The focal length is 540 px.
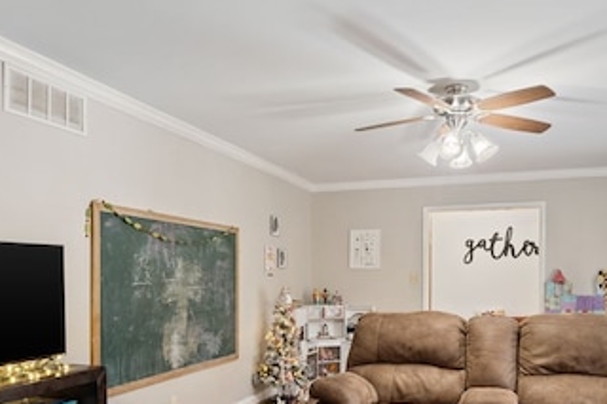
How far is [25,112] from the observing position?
10.3 feet

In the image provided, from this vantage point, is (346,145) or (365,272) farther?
(365,272)

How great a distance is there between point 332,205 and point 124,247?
139 inches

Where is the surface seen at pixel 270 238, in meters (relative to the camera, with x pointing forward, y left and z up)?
(5.82, 0.34, -0.41)

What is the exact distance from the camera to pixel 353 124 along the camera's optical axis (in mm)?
4335

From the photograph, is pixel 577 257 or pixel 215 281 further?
pixel 577 257

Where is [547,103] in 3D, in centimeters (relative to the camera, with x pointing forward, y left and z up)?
(380, -170, 67)

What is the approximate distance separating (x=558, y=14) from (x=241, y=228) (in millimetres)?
3400

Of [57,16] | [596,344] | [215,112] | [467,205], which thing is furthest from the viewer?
[467,205]

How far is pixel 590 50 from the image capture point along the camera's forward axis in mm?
2905

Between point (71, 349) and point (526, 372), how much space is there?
288cm

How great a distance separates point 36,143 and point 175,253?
138cm

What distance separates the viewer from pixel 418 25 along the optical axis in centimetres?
268

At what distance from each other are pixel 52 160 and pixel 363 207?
13.5 feet

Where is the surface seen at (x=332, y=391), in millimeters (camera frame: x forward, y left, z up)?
(3250, -187, -1188)

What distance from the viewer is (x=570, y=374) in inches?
128

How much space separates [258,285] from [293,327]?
560 mm

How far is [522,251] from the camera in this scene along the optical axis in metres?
6.12

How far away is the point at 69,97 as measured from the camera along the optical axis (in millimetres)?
3431

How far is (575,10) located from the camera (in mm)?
2503

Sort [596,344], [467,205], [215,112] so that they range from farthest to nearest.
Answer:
[467,205], [215,112], [596,344]

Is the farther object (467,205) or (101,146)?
(467,205)

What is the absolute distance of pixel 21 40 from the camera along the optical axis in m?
3.00
